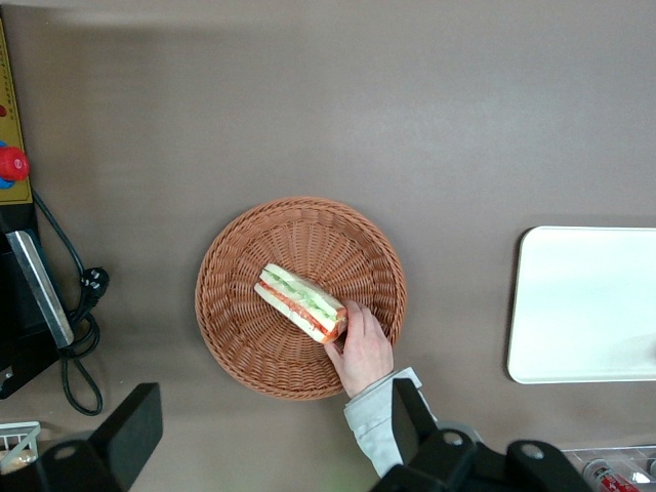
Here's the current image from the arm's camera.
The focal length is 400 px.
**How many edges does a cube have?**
A cube has twelve edges.

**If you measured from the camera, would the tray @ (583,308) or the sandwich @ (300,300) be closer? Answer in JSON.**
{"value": "sandwich"}

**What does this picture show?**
It shows a person's hand holding a sandwich at a round woven basket, seen from above on a grey surface.

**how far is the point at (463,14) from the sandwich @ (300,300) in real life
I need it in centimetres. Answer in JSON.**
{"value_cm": 46.3}

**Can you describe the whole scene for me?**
A hand in a light sleeve is holding a sandwich over a round brown wicker basket on a plain grey surface. A pale rectangular tray lies to the right, and on the left there is a yellow and black device with a red knob and a coiled black cable. Dark gripper parts show along the bottom edge, with part of a white basket in the lower left corner.

